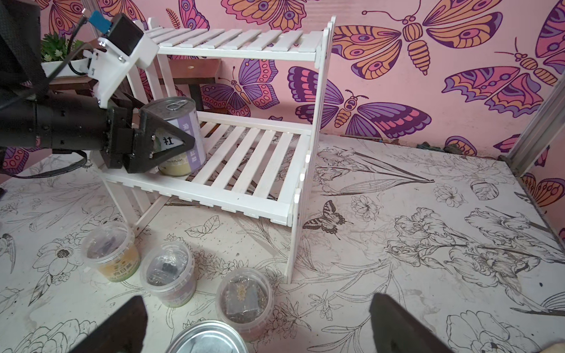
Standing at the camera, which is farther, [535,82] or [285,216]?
[535,82]

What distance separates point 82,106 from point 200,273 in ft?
0.864

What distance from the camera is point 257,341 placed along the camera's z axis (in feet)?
0.977

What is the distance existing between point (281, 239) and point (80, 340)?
1.021 feet

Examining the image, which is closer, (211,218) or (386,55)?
(211,218)

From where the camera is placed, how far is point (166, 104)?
312mm

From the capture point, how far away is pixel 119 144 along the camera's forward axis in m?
0.249

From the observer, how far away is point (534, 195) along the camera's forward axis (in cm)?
57.1

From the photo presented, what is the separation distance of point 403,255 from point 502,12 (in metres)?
0.478

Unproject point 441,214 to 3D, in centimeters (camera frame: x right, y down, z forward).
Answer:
(29.2, 6.5, 47.0)

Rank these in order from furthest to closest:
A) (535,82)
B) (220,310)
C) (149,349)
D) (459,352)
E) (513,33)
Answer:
(535,82), (513,33), (459,352), (149,349), (220,310)

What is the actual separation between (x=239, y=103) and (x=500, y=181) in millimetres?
671

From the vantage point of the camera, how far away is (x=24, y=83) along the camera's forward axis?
0.188 meters

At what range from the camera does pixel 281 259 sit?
15.18 inches

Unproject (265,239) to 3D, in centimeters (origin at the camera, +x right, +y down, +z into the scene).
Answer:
(-3.3, 10.3, 41.3)

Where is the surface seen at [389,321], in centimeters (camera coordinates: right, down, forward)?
(3.7, 4.8, 8.7)

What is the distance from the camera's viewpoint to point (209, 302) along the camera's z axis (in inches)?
12.99

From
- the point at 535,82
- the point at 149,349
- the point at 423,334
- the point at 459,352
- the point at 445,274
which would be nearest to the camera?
the point at 423,334

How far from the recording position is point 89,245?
316 mm

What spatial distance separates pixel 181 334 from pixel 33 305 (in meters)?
0.307

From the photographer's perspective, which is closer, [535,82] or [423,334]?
[423,334]

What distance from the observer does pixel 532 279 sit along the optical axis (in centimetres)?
38.3

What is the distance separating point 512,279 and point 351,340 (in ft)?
0.869
